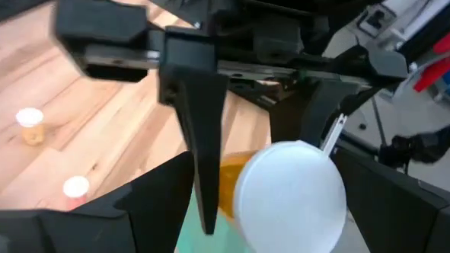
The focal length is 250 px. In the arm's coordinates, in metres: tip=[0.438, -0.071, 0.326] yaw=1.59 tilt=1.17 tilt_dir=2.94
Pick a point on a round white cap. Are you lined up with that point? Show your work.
Round white cap: at (289, 196)
Going straight down, the gripper lands at: (263, 161)
Offset right in the picture ~ 0.003 m
Offset up in the picture ~ -0.022 m
Picture right, in the arm's axes = (cos(yaw), sin(yaw)) = (cos(1.59), sin(1.59)) = (-0.019, 1.000)
Picture up, in the arm's axes = (-sin(yaw), cos(yaw)) = (-1.000, -0.019)
Move = offset right * picture right + offset up * picture up = 0.003 * (-0.019, 1.000) + (-0.022) * (-1.000, -0.019) = (0.022, 0.003) m
Goal = tip + move = (0.438, -0.071) + (0.022, 0.003) = (0.460, -0.068) m
Length of the move = sqrt(0.022**2 + 0.003**2) = 0.022 m
Lined up (within 0.02 m)? 0.022 >= 0.02, so no
